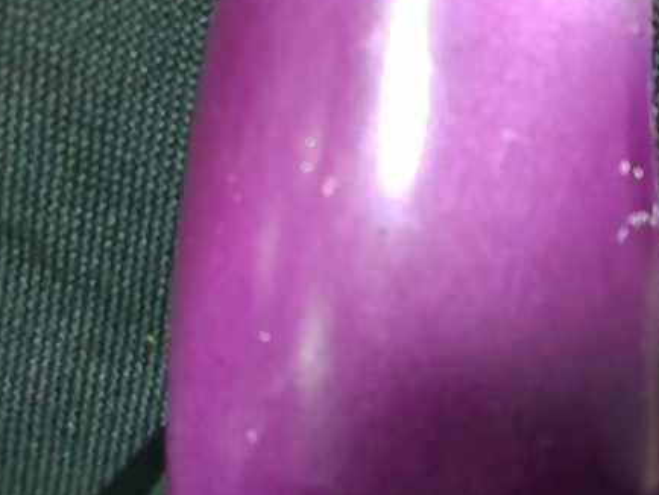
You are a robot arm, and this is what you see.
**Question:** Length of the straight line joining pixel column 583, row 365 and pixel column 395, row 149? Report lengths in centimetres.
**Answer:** 2.2 cm

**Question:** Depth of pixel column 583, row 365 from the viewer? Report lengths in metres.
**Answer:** 0.069 m

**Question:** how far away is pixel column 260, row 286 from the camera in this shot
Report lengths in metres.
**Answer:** 0.070 m

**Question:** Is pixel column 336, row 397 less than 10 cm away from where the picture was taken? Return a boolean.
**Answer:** true

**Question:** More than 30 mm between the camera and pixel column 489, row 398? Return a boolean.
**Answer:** true

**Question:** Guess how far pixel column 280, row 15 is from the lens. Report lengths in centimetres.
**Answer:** 7.1 cm

